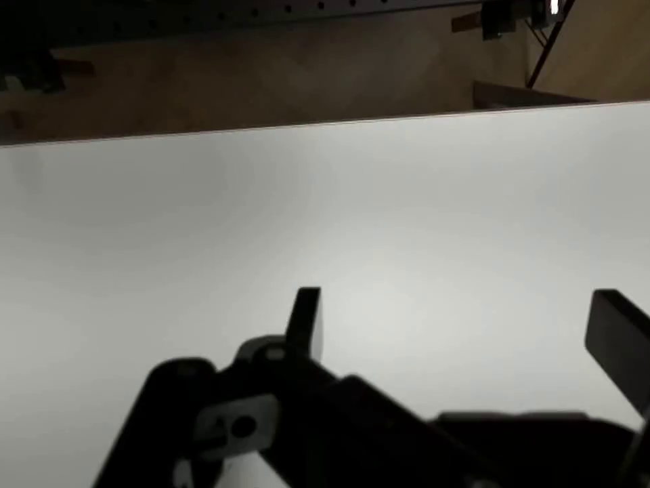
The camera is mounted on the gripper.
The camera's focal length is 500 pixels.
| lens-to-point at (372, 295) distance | 63.7 cm |
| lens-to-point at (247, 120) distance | 140.0 cm |
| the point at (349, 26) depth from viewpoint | 134.1 cm |
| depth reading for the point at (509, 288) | 66.0 cm |
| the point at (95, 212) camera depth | 56.0 cm |
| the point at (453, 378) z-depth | 70.5 cm |
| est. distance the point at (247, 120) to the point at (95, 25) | 90.9 cm |
